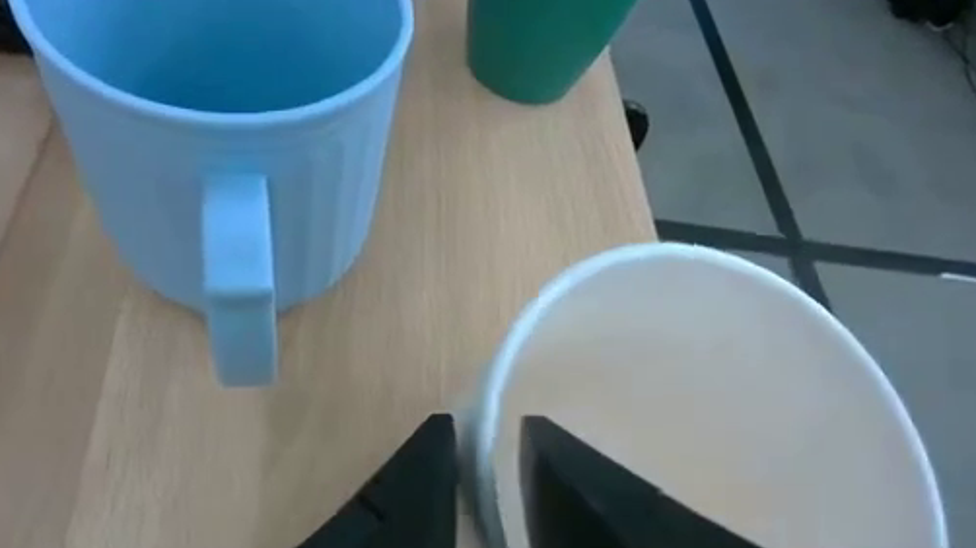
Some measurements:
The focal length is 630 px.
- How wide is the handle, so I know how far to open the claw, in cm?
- around 1.3 cm
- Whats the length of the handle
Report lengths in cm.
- around 4.6 cm
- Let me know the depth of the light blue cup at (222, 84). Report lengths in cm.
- around 19.6 cm
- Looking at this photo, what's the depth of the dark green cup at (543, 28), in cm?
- around 24.9 cm
